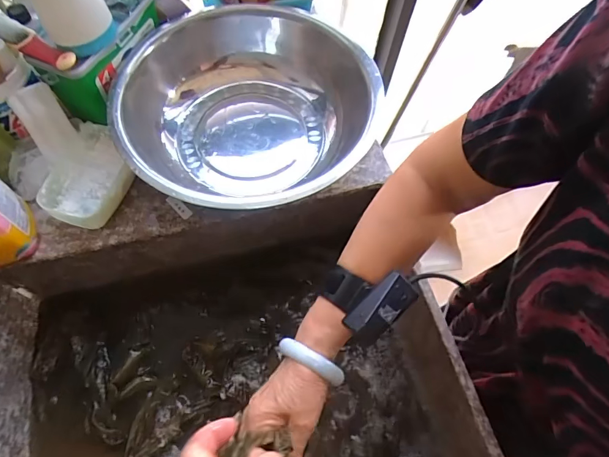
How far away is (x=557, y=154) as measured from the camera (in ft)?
0.902

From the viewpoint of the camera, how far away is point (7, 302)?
0.555 metres

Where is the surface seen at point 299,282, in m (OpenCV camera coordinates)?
(-0.009, 0.091, 0.675)

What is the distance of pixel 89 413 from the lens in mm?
550

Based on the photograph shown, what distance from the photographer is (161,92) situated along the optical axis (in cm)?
52.5

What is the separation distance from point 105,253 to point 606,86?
1.928 feet

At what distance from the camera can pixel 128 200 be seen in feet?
1.819

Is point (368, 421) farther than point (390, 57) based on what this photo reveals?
No

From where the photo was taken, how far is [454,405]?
0.509m

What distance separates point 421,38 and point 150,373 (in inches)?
34.43

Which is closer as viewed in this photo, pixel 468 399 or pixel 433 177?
pixel 433 177

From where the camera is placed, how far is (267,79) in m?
0.651

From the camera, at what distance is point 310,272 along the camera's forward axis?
2.218ft

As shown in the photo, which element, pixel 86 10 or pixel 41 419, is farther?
pixel 41 419

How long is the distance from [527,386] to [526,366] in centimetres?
2.0

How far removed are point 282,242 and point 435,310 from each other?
10.37 inches

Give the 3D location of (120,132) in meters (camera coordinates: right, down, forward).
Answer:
(-0.237, -0.124, 0.495)

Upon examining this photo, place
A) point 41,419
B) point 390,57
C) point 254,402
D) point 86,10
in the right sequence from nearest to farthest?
point 254,402 → point 86,10 → point 41,419 → point 390,57

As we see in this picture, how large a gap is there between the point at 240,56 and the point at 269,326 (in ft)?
1.411

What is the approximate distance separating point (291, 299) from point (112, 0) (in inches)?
20.82

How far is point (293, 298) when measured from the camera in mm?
646

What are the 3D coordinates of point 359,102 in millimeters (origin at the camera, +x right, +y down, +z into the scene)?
(85, -196, 625)

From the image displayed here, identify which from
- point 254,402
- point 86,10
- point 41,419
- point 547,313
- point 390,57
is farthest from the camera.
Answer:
point 390,57
